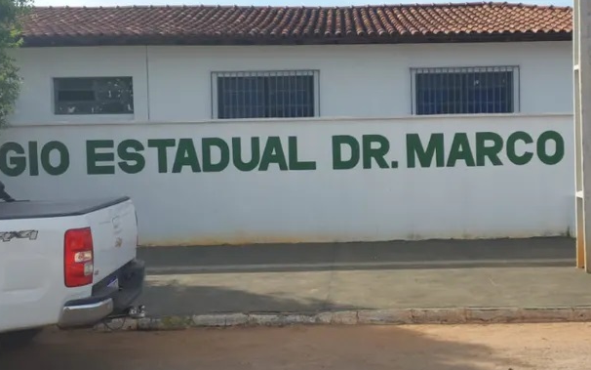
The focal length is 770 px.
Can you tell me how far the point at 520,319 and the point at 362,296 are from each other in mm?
1739

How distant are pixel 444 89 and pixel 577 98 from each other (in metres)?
5.33

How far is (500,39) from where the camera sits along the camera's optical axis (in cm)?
1400

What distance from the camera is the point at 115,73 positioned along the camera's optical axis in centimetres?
1487

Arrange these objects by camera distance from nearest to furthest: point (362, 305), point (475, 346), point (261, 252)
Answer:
point (475, 346)
point (362, 305)
point (261, 252)

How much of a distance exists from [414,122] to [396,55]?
296cm

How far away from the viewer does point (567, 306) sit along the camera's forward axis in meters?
7.88

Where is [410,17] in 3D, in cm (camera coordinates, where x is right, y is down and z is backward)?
(246, -361, -1646)

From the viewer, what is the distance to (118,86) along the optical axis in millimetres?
15029

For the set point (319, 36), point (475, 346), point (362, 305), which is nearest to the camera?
point (475, 346)

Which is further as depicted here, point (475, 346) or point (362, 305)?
point (362, 305)

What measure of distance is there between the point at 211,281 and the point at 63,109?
22.9 ft

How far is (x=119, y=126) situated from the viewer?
1218 centimetres

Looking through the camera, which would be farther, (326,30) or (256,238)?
(326,30)

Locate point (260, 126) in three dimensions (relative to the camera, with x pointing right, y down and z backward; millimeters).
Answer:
(-536, -912, -12073)

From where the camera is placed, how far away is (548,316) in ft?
25.5

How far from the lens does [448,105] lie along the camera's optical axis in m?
14.6

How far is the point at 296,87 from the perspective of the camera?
1478 centimetres

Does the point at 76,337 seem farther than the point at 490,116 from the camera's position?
No

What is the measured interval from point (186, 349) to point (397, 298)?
2478 mm

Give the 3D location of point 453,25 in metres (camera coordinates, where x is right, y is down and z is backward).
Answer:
(3.08, -3.09, -14.86)

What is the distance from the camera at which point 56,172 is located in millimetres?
12278

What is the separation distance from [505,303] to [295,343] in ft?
7.88
